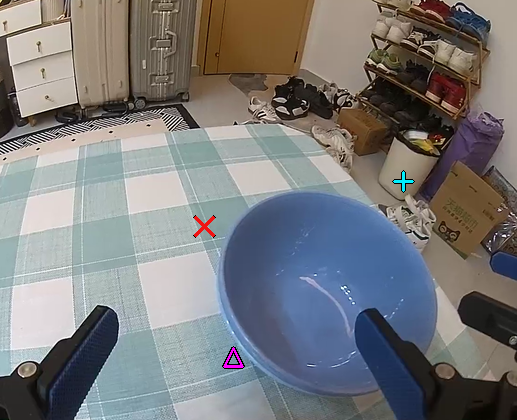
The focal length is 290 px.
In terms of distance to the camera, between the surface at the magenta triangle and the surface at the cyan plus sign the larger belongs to the surface at the cyan plus sign.
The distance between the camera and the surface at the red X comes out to 39 centimeters.
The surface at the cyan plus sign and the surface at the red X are 137 centimeters apart.
